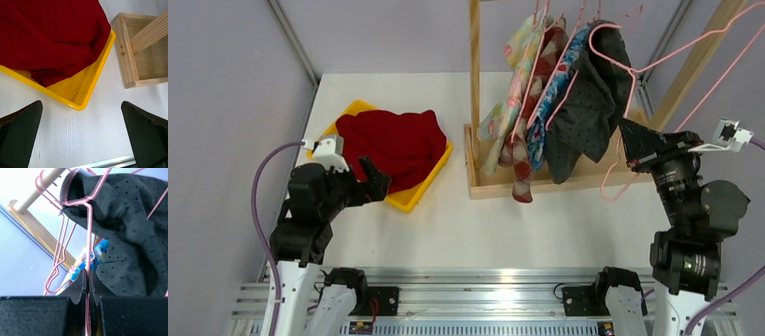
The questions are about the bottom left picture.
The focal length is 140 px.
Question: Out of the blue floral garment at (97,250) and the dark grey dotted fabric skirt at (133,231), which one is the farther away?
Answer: The blue floral garment

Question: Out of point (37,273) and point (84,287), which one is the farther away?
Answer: Point (37,273)

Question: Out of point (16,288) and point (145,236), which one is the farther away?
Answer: Point (16,288)

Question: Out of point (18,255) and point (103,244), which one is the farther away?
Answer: Point (18,255)

